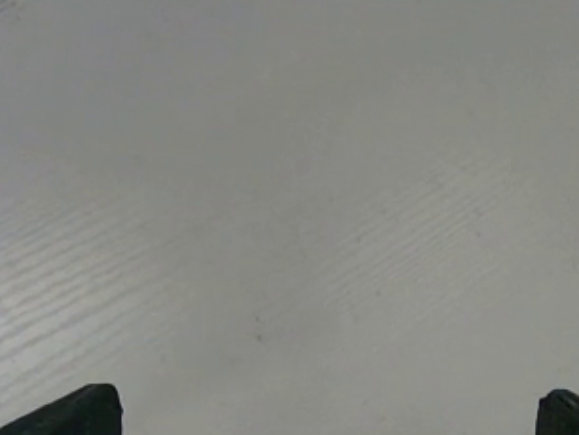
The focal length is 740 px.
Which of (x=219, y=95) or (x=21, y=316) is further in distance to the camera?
(x=219, y=95)

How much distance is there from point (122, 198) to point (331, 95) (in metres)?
0.098

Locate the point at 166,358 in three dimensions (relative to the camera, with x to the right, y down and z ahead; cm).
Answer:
(-4.8, 5.6, 29.3)

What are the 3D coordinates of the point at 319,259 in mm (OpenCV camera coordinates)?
(13, 18, 309)

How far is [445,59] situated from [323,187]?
0.082m

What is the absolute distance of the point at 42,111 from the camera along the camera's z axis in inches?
12.40

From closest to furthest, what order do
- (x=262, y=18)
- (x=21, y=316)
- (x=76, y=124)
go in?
(x=21, y=316), (x=76, y=124), (x=262, y=18)

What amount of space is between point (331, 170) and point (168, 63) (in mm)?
81

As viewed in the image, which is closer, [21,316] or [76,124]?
[21,316]

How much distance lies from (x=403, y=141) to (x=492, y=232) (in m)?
0.055

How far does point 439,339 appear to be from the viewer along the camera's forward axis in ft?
1.002

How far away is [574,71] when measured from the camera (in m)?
0.344

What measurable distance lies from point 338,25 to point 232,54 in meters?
0.049

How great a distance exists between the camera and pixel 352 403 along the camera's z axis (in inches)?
11.61

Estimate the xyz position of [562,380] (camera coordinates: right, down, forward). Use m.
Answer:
(0.118, 0.070, 0.306)

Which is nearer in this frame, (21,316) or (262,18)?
(21,316)

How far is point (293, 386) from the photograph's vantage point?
0.295m

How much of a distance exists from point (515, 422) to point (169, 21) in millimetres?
223

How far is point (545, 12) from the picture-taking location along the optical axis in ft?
1.150

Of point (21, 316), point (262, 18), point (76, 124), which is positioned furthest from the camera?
point (262, 18)

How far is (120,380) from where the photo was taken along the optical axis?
28.9 centimetres

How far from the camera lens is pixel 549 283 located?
1.038 feet

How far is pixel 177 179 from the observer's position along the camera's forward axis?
1.026 feet
